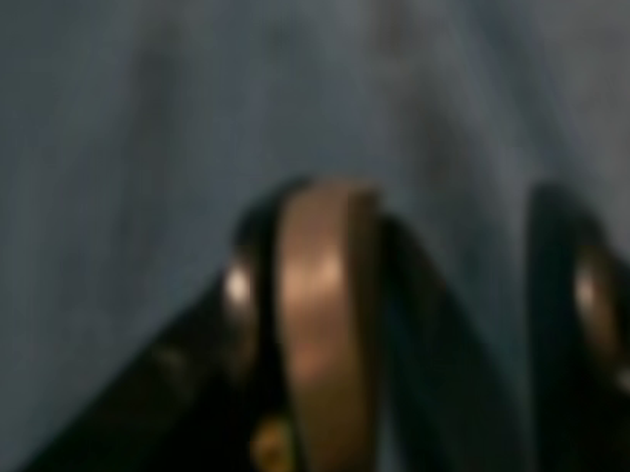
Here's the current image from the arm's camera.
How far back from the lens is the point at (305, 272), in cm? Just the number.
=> 8.5
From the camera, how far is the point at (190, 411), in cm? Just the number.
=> 7.7
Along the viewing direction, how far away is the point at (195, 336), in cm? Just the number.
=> 8.6
